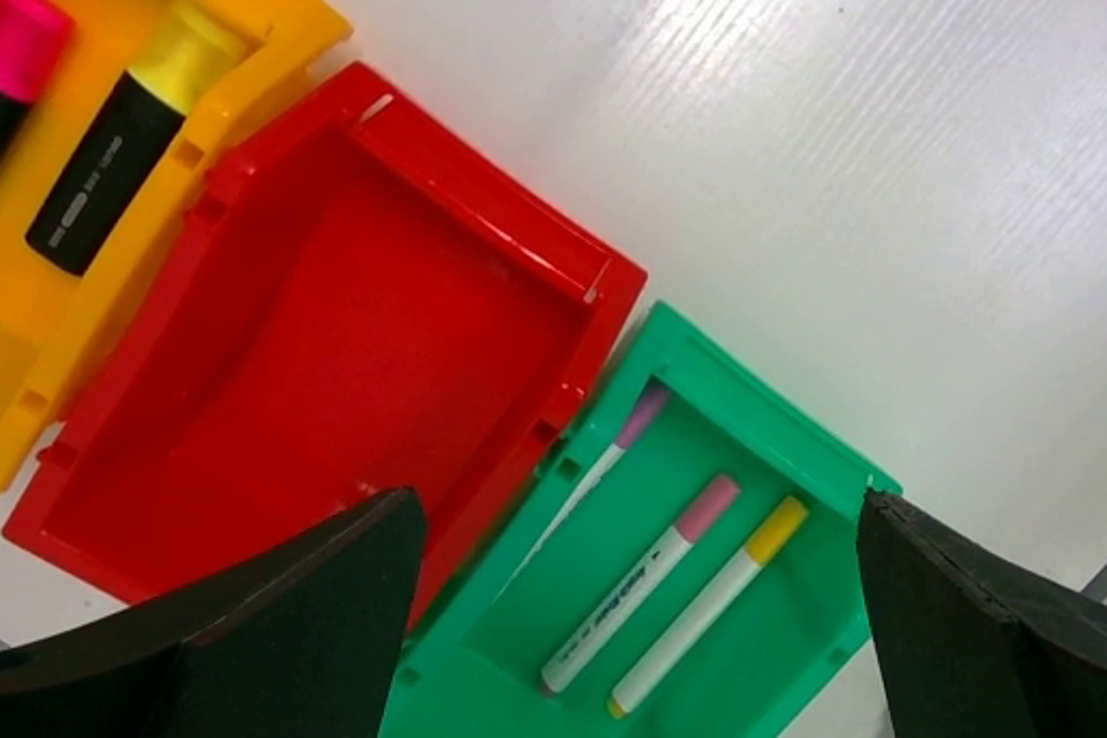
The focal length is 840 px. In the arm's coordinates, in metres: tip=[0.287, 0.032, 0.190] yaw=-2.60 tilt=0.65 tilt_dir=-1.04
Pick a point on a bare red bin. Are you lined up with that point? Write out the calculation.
Bare red bin: pixel (370, 316)
Where the gripper would land if it went straight down: (645, 378)
Gap right in the picture ~ -0.106 m
Gap up in the picture ~ 0.016 m
Picture right, in the arm's axes = (cos(yaw), sin(yaw)) = (cos(-2.60), sin(-2.60)) = (-0.857, -0.516)
Picture up, in the arm's axes = (-sin(yaw), cos(yaw)) = (0.516, -0.857)
Move = gap right * picture right + gap up * picture up = -0.106 * (-0.857, -0.516) + 0.016 * (0.516, -0.857) = (0.099, 0.041) m
Target = tip + move = (0.287, 0.032) + (0.099, 0.041) = (0.386, 0.073) m
Length of the move = sqrt(0.099**2 + 0.041**2) = 0.107 m
Lined up (within 0.02 m)? 0.107 >= 0.02, so no
